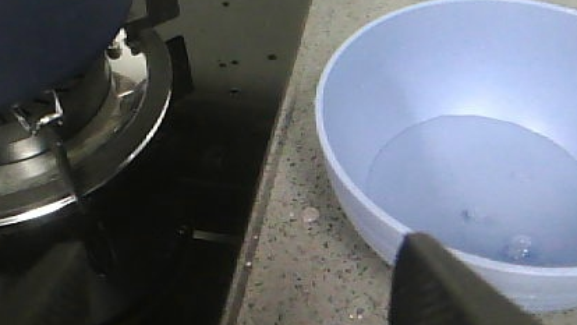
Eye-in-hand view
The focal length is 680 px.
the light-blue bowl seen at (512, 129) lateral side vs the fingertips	right
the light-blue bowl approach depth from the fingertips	21.3 cm
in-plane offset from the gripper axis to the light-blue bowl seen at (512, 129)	right: 13.4 cm, down: 6.1 cm
